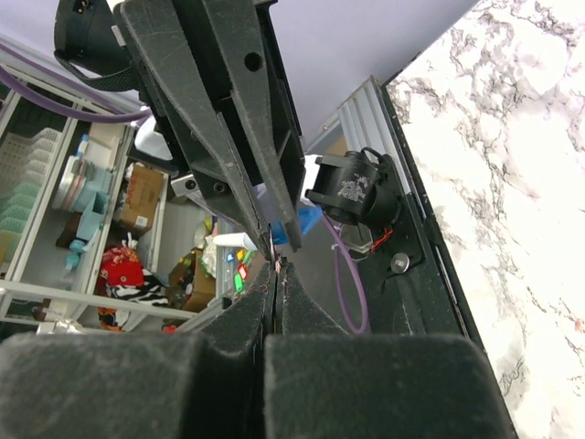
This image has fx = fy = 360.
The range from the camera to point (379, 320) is 0.506 m.
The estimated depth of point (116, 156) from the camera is 2.346 m.
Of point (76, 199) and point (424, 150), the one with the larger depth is point (76, 199).
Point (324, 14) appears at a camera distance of 0.580 m.
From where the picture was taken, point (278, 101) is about 0.180 m away.
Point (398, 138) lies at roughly 0.589 m from the camera.
